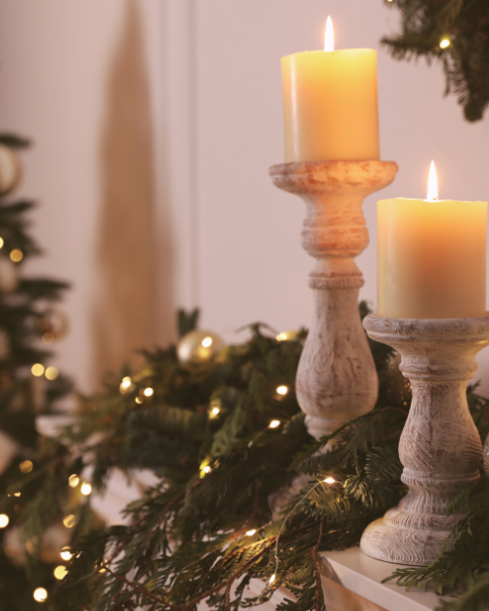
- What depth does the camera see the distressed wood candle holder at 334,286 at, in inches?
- 27.1 inches
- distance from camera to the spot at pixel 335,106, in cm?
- 66.6 centimeters
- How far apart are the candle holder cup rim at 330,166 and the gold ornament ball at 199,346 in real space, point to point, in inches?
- 15.6 inches
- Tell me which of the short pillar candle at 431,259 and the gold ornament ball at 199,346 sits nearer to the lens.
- the short pillar candle
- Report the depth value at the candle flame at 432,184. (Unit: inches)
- 24.1 inches
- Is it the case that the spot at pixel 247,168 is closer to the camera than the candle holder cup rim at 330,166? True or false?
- false
